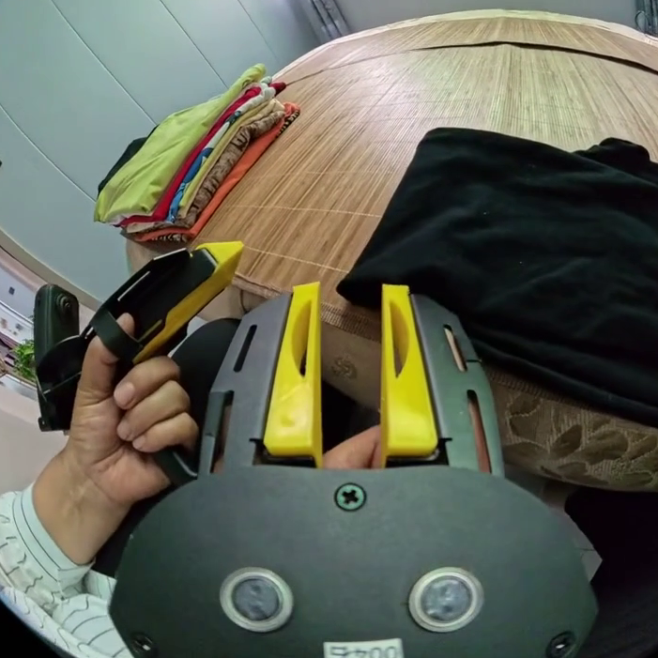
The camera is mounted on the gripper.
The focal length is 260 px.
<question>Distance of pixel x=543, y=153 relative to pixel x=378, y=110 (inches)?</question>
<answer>It's about 12.6 inches.</answer>
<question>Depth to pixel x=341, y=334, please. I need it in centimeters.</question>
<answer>Roughly 21.9 centimeters from the viewpoint.</answer>
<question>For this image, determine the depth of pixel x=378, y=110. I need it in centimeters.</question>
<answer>Depth: 34.1 centimeters.</answer>
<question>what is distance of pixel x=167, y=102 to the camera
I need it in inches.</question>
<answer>Close to 41.5 inches.</answer>
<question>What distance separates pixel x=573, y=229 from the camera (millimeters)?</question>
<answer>Its depth is about 122 millimeters.</answer>
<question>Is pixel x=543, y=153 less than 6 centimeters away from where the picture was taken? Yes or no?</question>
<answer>No</answer>
